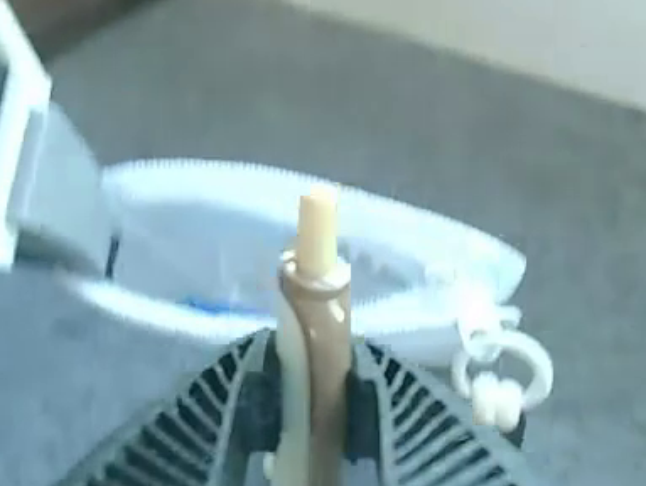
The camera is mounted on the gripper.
Prompt: what depth is the pen @ (312, 294) at
Answer in inches. Round it.
Response: 5 in

Prompt: Is it more than 10 in from the camera to the spot at (498, 12)?
Response: yes

Prompt: What is the depth value of the spot at (41, 446)? Answer in inches. Round it.
Response: 15 in

Prompt: Which would the camera see as farther away: the spot at (592, 481) or the spot at (263, 248)?
Response: the spot at (592, 481)

Prompt: Along the viewing direction, how far away is the spot at (294, 442)? Answer in inches. Round it.
Response: 5 in

Prompt: Find the distance between the spot at (452, 132) and the camera. Answer in inches. Round it.
Response: 20 in

Prompt: Let me check the distance from the spot at (498, 12) to the pen @ (312, 294). Answer in inches. Round it.
Response: 19 in

